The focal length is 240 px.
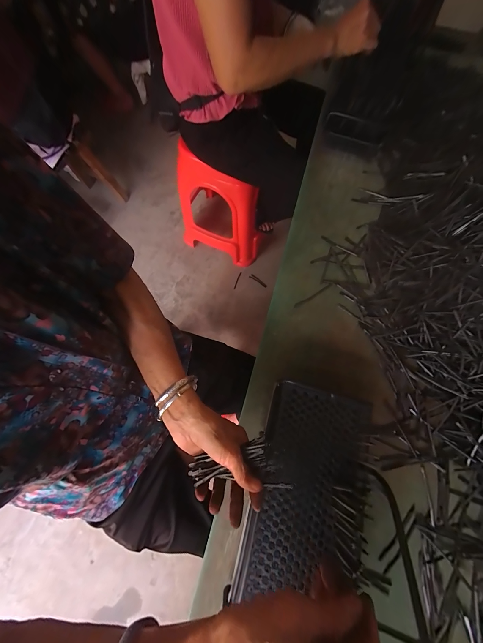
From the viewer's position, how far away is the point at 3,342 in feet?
0.585

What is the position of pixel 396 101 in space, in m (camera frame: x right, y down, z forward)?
(0.336, -0.477, 0.510)

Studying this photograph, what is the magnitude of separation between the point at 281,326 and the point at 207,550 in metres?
0.385

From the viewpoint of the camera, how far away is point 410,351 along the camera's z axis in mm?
451

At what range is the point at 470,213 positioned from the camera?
1.516 ft

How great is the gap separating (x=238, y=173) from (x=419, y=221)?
521 mm

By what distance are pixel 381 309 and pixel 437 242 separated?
176mm

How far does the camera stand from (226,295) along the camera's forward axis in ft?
3.735

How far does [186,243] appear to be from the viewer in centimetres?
123.3

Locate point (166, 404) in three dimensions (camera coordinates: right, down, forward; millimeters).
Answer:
(-91, 102, 287)

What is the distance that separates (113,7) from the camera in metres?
1.109

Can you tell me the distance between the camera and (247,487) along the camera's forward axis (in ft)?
0.948

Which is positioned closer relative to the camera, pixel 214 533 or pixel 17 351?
pixel 17 351

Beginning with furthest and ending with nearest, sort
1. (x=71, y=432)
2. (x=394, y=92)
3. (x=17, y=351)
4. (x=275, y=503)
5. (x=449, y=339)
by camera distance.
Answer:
(x=394, y=92)
(x=449, y=339)
(x=275, y=503)
(x=71, y=432)
(x=17, y=351)

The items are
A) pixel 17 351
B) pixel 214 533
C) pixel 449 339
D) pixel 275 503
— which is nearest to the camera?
pixel 17 351

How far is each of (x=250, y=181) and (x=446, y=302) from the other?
0.619 m

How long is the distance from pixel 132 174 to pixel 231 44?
1210 mm

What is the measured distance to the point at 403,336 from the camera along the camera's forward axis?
18.01 inches

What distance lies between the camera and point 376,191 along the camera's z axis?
574 mm

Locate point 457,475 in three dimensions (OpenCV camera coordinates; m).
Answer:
(0.370, 0.263, 0.403)

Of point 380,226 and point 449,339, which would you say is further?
point 380,226

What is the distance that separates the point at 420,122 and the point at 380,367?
602mm

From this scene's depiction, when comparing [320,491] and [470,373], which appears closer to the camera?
[320,491]
